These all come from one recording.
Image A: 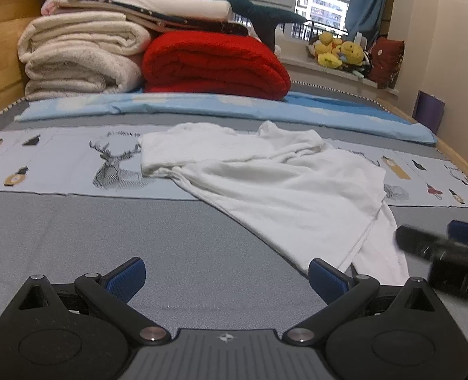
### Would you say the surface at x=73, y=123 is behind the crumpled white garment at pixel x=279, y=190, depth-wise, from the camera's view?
yep

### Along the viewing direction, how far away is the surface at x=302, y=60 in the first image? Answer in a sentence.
The estimated depth of the surface at x=302, y=60 in the first image from the camera is 141.3 centimeters.

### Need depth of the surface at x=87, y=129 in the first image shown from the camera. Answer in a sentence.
From where the picture was taken, the surface at x=87, y=129 in the first image shown is about 61.4 centimeters away.

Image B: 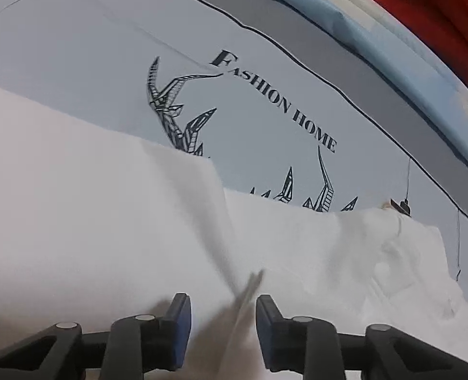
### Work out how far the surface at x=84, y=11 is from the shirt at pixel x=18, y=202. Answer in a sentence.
The Euclidean distance from the surface at x=84, y=11 to the shirt at pixel x=18, y=202 measures 17.1 centimeters.

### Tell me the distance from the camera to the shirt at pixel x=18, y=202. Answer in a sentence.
Looking through the camera, the shirt at pixel x=18, y=202 is about 17.2 centimeters away.

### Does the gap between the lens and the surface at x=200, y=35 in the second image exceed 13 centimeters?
yep

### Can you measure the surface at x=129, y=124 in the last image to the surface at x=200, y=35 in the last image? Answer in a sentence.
Measured point to point, the surface at x=129, y=124 in the last image and the surface at x=200, y=35 in the last image are 12.0 centimeters apart.

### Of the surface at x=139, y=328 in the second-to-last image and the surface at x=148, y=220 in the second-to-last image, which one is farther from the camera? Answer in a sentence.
Checking the surface at x=148, y=220 in the second-to-last image against the surface at x=139, y=328 in the second-to-last image, the farther from the camera turns out to be the surface at x=148, y=220 in the second-to-last image.

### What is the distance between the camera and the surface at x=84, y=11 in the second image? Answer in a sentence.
The distance between the camera and the surface at x=84, y=11 in the second image comes out to 24.9 centimeters.

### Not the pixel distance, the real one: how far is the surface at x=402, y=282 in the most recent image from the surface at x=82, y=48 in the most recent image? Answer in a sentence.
As the crow flies, the surface at x=402, y=282 in the most recent image to the surface at x=82, y=48 in the most recent image is 29.7 centimeters.

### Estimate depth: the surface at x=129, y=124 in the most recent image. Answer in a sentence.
The depth at the surface at x=129, y=124 in the most recent image is 22.3 centimeters.

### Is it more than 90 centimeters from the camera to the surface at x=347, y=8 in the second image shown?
nope

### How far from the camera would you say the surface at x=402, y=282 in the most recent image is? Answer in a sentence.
From the lens, the surface at x=402, y=282 in the most recent image is about 24.7 centimeters away.

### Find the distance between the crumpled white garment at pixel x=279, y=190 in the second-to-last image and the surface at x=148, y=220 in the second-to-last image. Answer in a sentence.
The direct distance between the crumpled white garment at pixel x=279, y=190 in the second-to-last image and the surface at x=148, y=220 in the second-to-last image works out to 24.2 centimeters.

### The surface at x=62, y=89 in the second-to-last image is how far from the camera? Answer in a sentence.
Along the camera's viewing axis, the surface at x=62, y=89 in the second-to-last image is 79.2 centimeters out.

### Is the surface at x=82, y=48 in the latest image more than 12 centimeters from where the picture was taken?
yep

